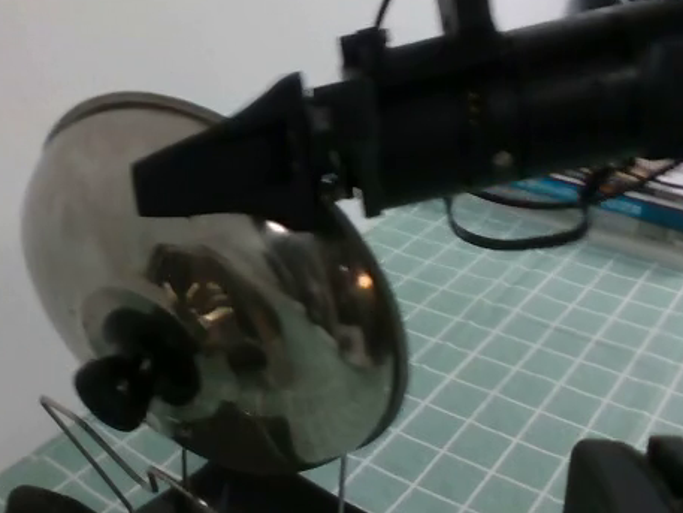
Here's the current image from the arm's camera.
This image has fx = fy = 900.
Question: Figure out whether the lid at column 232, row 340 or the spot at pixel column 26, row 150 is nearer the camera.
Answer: The lid at column 232, row 340.

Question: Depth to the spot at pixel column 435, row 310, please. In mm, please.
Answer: ~905 millimeters.

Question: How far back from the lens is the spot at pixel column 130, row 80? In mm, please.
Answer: ~683 millimeters.

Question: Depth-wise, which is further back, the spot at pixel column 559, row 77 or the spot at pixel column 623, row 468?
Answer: The spot at pixel column 559, row 77.

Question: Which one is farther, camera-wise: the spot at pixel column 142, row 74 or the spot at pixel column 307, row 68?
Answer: The spot at pixel column 307, row 68.

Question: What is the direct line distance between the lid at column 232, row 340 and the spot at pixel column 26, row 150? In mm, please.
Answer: ~315 millimeters.

